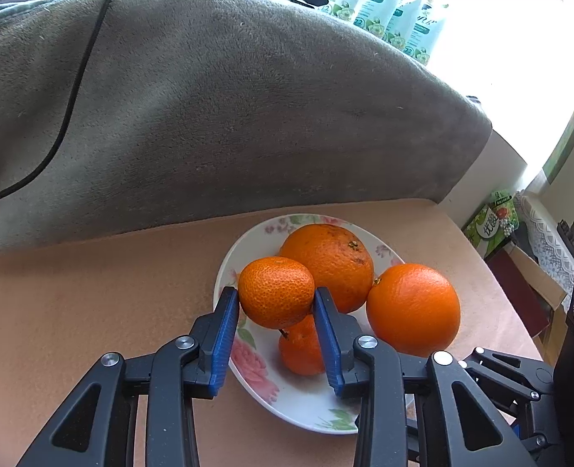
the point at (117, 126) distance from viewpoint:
10.8 cm
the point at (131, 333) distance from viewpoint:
14.0 cm
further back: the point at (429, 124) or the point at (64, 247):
the point at (429, 124)
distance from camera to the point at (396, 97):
18.6 cm
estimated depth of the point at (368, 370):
7.0 cm
